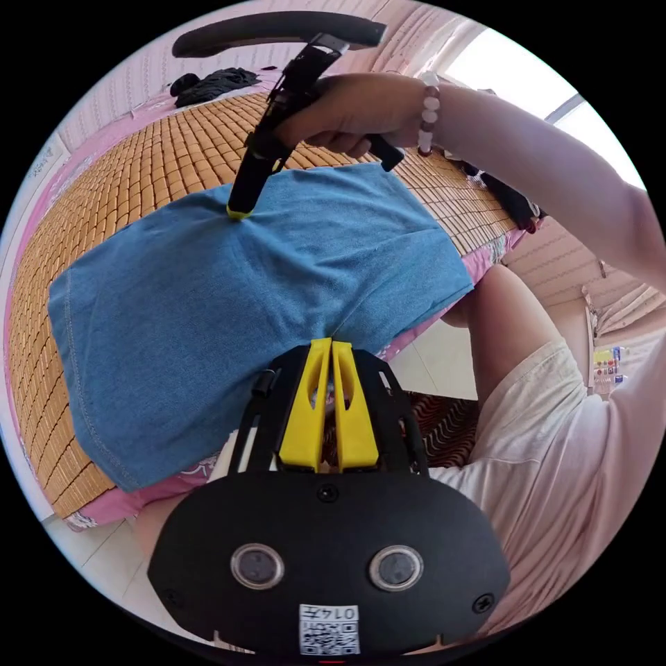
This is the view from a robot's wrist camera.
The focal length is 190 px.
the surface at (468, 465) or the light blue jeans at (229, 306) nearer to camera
light blue jeans at (229, 306)
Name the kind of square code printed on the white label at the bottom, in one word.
QR
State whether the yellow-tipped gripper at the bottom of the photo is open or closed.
Nearly closed
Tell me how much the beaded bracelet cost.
Can't tell from the photo
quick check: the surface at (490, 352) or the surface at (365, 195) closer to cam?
surface at (365, 195)
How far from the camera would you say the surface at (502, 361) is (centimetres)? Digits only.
25.4
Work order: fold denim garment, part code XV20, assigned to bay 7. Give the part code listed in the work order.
The part code is XV20.
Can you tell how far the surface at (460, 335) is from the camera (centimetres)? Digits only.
102.5
